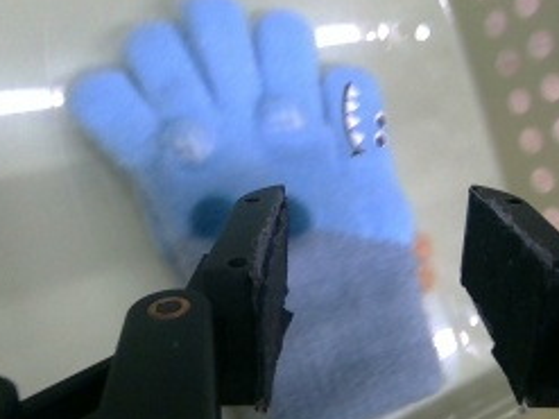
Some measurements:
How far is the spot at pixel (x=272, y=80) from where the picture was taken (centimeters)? 15.2
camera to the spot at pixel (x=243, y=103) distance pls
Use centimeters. 14.6
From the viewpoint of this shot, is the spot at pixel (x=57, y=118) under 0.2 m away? Yes.
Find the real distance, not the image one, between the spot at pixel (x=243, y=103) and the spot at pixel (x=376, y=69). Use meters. 0.062
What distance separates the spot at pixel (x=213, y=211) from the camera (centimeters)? 13.4
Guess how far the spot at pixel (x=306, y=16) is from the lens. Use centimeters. 17.5
